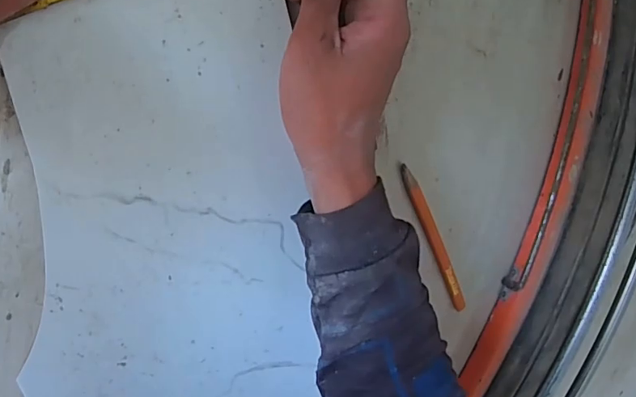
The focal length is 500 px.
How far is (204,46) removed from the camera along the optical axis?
11.20 inches

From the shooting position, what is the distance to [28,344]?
0.297 m

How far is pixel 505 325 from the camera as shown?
480mm

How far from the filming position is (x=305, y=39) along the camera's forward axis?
0.249 m

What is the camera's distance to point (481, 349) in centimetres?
49.0

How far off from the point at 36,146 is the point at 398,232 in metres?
0.218

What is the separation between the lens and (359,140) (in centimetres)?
26.4

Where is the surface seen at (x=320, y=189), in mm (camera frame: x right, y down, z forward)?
(1, -5, 270)

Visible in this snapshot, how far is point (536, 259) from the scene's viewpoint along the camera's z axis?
0.464 meters

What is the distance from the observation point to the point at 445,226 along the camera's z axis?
1.403 ft

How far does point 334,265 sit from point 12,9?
0.744 ft

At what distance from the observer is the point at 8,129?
0.844ft

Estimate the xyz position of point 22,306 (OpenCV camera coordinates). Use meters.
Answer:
(-0.196, 0.076, 0.289)

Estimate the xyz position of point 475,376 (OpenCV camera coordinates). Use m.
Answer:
(0.180, 0.181, 0.491)
